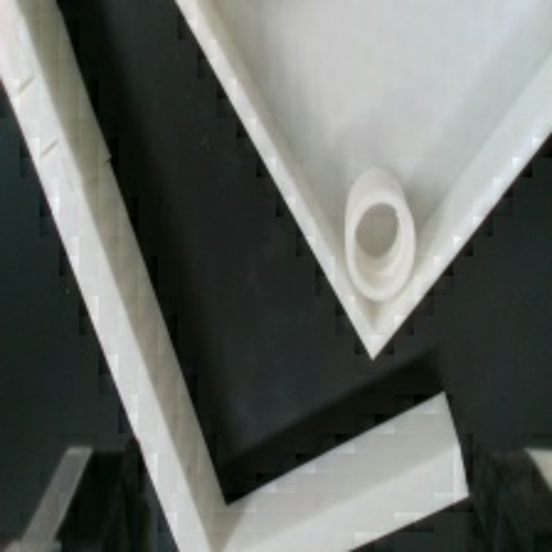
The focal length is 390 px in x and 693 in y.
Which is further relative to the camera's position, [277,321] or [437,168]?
[277,321]

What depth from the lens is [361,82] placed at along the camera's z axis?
0.198m

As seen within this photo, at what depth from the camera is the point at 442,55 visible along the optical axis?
191 millimetres

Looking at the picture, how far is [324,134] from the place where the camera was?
0.673 ft

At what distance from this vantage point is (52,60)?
7.76 inches

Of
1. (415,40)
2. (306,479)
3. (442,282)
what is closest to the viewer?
(415,40)

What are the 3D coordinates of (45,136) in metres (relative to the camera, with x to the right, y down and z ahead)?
(-0.117, -0.038, 0.195)

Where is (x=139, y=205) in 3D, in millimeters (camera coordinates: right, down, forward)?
(-81, -21, 224)

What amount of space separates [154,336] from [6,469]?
15.0 cm

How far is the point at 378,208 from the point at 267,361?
84 millimetres

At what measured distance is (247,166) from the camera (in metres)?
0.214

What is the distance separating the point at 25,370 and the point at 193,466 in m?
0.123

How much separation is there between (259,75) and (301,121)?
2.6 cm

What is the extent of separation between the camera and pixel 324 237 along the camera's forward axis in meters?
0.190

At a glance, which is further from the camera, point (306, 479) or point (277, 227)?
point (306, 479)

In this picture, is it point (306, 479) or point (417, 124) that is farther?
point (306, 479)

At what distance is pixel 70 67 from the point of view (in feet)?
0.674

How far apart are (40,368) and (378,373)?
0.720ft

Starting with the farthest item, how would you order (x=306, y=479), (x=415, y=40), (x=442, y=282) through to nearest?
(x=306, y=479) → (x=442, y=282) → (x=415, y=40)

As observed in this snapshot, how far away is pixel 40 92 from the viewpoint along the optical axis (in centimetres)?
19.1

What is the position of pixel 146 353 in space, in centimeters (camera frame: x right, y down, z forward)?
(-7.5, 2.6, 21.9)

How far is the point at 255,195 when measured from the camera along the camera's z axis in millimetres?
217

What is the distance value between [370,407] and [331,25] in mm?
128
